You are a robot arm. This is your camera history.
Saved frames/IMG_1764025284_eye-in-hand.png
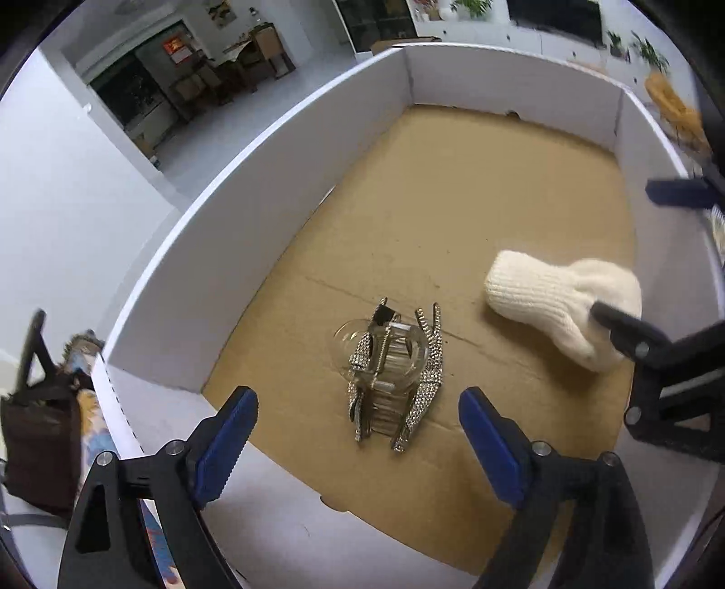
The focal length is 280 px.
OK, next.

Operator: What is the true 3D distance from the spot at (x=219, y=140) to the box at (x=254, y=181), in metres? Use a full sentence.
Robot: The spot at (x=219, y=140) and the box at (x=254, y=181) are 2.464 m apart.
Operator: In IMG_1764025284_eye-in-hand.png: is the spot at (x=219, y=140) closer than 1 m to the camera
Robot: No.
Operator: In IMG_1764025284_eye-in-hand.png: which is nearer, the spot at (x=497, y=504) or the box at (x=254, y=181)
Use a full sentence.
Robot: The nearer to the camera, of the spot at (x=497, y=504) and the box at (x=254, y=181), is the spot at (x=497, y=504).
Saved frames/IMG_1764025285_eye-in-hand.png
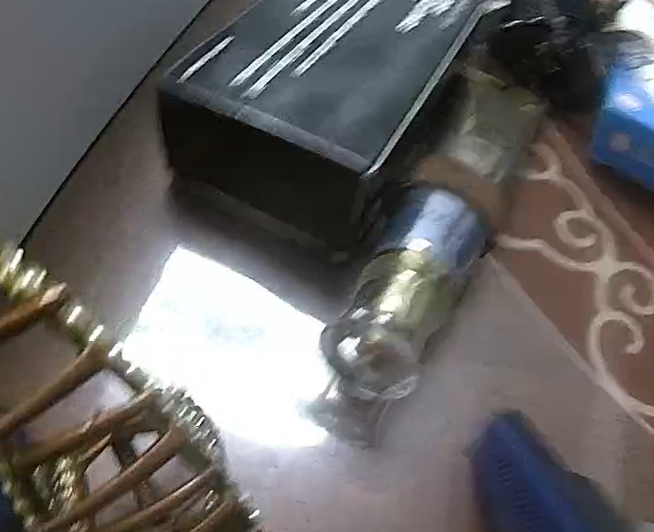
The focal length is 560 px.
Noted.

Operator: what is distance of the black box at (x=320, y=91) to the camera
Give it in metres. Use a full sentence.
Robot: The range from the camera to the black box at (x=320, y=91) is 0.130 m.
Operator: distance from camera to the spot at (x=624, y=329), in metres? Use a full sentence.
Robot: The spot at (x=624, y=329) appears at a camera distance of 0.143 m.
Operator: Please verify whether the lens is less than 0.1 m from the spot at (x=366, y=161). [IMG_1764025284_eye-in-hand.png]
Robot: No.
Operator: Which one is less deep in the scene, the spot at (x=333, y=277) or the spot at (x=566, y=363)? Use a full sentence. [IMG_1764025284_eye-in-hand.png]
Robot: The nearer to the camera, of the spot at (x=333, y=277) and the spot at (x=566, y=363), is the spot at (x=566, y=363).
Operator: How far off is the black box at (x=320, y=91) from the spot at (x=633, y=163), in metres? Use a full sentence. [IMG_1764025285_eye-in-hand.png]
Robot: The real-world distance between the spot at (x=633, y=163) and the black box at (x=320, y=91) is approximately 0.111 m.
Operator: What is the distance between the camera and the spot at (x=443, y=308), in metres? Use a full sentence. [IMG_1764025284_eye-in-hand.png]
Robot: The spot at (x=443, y=308) lies at roughly 0.173 m from the camera.
